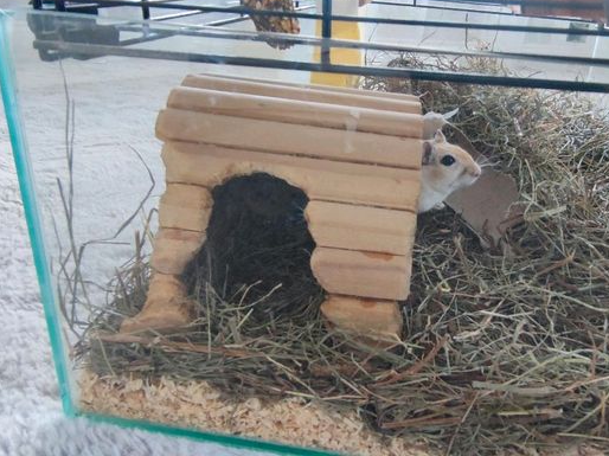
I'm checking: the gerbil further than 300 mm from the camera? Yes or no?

Yes

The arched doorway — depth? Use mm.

About 388 mm

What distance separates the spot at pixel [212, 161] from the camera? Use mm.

About 318 mm

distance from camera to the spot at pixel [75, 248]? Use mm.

About 352 mm

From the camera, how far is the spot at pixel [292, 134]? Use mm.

About 314 mm

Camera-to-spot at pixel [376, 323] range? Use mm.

About 337 mm

